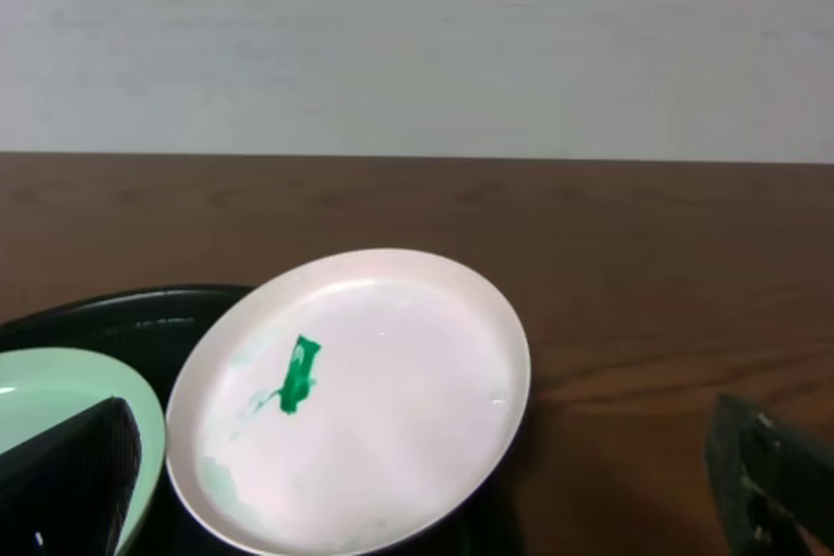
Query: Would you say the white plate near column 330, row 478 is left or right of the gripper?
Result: Left.
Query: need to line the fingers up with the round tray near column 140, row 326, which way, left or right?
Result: Left.
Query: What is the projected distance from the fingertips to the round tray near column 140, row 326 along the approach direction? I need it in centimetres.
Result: 23.3 centimetres.
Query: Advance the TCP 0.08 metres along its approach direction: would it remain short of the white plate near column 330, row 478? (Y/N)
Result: Y.
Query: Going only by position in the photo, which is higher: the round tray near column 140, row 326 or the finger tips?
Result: The round tray near column 140, row 326.
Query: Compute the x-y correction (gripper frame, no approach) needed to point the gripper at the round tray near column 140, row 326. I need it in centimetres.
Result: Left 17.2 centimetres / down 13.3 centimetres.
